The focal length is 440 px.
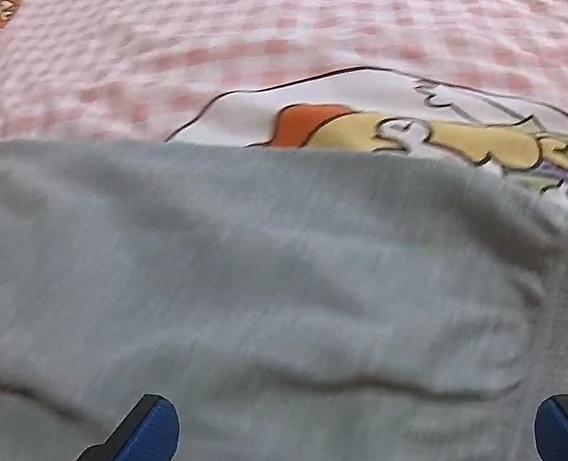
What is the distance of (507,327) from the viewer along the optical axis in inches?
7.08

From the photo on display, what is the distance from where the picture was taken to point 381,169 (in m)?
0.241

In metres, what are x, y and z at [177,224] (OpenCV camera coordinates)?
(-0.060, -0.004, 0.244)

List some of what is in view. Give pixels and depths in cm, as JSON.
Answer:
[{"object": "bed", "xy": [428, 21], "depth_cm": 35.6}, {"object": "grey pants", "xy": [243, 308], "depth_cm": 20.7}]

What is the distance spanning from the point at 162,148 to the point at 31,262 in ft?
0.384

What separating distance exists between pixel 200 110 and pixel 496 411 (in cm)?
27.8

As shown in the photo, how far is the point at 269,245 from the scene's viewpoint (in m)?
0.223

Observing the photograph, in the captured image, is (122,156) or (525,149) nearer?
(525,149)

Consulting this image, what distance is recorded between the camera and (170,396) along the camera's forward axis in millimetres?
177

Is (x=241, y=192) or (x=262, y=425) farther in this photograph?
(x=241, y=192)

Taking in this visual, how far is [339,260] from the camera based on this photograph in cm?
21.4

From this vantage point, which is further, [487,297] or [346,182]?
[346,182]

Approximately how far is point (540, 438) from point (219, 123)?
0.277 m

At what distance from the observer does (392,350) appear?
0.175 meters

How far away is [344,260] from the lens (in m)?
0.214

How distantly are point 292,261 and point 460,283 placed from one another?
82 mm

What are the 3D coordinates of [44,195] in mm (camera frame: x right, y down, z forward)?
(-176, -29, 290)

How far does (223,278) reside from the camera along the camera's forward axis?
8.65 inches
